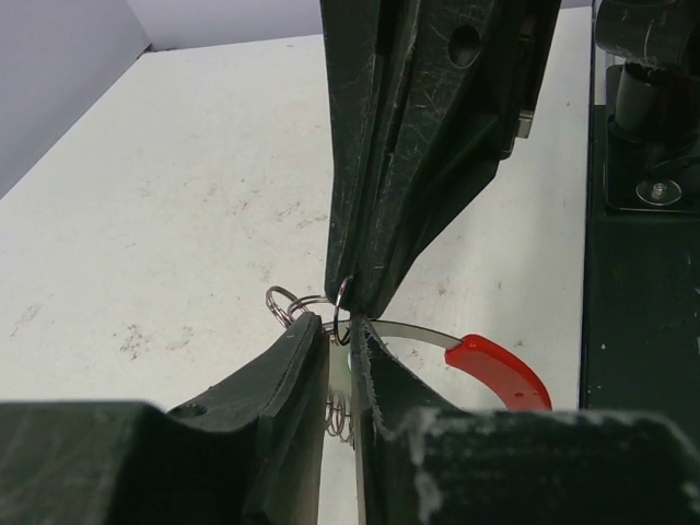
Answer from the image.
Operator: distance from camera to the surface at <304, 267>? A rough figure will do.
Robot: I'd say 0.41 metres.
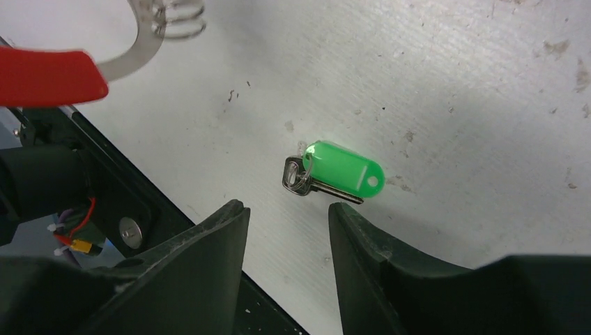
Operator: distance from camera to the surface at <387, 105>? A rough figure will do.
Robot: I'd say 0.16 metres.
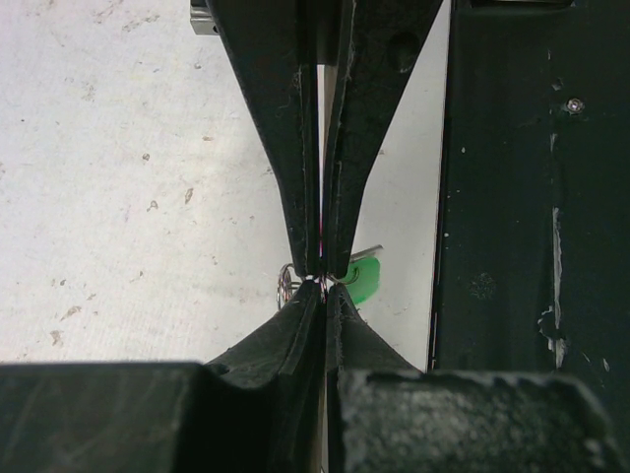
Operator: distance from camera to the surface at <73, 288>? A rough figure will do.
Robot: I'd say 0.27 metres.
